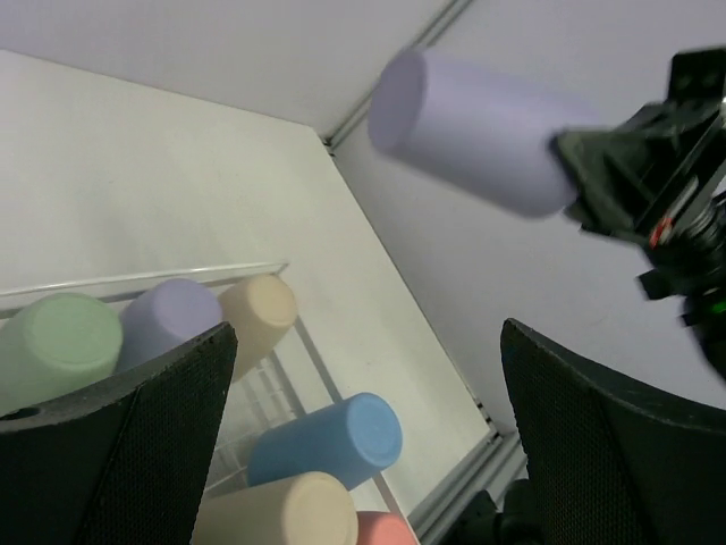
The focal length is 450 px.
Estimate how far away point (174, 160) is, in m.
0.607
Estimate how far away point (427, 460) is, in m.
0.629
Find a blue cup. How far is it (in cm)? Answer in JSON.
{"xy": [348, 439], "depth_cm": 33.3}
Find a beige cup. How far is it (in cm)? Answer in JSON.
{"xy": [258, 305], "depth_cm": 36.8}
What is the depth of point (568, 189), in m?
0.269
